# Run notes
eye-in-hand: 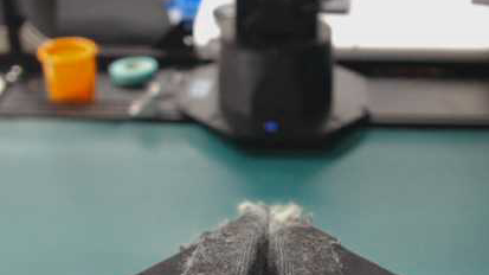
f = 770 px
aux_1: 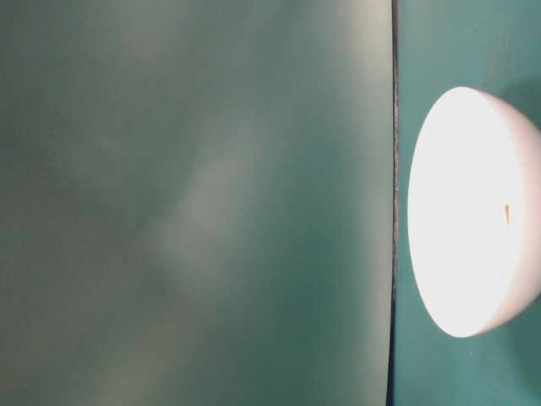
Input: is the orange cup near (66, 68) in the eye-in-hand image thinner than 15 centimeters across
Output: Yes.
